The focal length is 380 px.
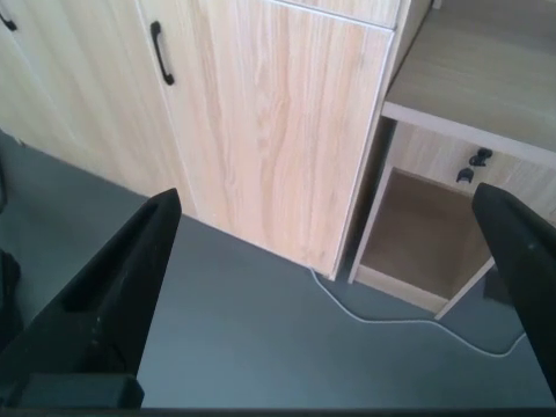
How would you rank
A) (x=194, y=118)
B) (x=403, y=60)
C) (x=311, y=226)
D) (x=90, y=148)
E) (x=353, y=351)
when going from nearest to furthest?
(x=403, y=60) < (x=194, y=118) < (x=311, y=226) < (x=353, y=351) < (x=90, y=148)

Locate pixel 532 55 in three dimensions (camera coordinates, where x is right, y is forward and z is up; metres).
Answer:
(0.443, 0.649, 0.267)

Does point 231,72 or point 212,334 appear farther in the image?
point 212,334

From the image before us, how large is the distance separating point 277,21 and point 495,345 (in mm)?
983

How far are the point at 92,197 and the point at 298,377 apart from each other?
35.09 inches

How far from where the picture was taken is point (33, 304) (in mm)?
1084

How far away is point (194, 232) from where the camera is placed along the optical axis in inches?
47.98

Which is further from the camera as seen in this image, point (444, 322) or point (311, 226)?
point (444, 322)

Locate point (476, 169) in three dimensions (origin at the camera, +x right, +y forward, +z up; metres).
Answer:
(0.320, 0.602, 0.062)

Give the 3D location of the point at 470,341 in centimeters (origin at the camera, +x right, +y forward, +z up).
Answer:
(52.7, 101.3, -36.4)

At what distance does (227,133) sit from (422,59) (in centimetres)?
38.7

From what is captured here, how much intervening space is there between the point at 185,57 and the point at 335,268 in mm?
612

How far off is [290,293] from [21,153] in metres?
1.12

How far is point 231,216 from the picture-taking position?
101.7 cm

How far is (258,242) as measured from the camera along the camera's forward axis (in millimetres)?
1061

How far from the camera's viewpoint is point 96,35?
0.74 metres

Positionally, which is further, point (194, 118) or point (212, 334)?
point (212, 334)

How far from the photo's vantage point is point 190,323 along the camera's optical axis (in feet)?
3.43

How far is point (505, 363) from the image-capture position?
0.98 metres

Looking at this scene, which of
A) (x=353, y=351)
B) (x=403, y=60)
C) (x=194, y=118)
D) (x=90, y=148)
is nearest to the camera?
(x=403, y=60)

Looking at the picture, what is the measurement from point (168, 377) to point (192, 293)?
227mm

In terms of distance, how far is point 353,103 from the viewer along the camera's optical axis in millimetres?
601

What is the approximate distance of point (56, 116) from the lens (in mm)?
1050
